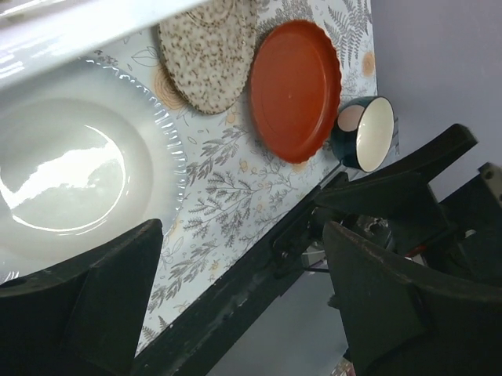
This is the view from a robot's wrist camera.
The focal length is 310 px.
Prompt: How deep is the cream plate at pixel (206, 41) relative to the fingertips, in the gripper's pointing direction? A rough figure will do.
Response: That'd be 22 centimeters.

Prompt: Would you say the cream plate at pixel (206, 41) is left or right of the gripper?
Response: Left, no doubt.

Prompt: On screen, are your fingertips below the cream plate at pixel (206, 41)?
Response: Yes.

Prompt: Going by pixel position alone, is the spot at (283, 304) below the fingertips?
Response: Yes.

